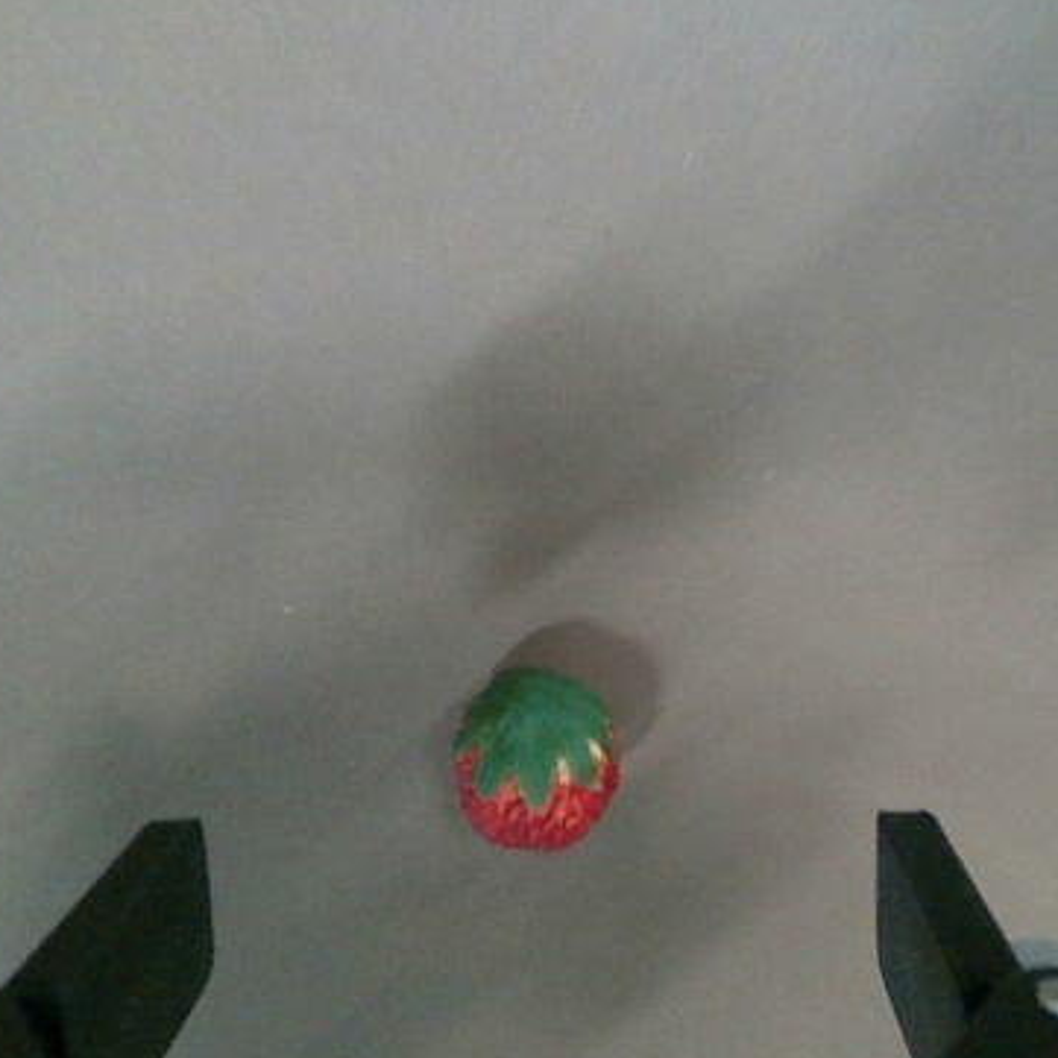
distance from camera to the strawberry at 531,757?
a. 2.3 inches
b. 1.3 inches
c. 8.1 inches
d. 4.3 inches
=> c.
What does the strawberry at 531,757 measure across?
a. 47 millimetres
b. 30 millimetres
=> b.
